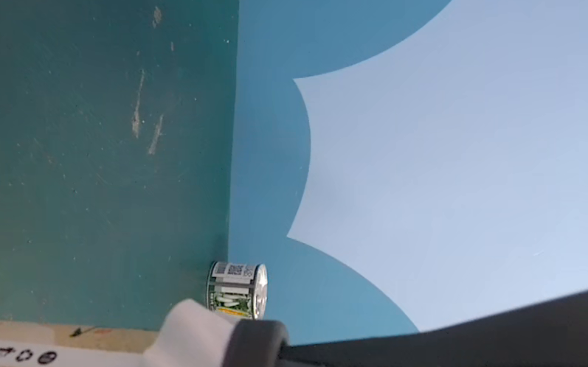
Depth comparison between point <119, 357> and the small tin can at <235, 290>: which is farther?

small tin can at <235, 290>

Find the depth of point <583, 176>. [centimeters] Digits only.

68.2

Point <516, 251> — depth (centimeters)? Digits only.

67.9

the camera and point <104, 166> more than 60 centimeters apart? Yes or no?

No

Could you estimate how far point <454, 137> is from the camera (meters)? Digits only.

0.690

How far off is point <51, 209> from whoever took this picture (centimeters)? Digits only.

27.7

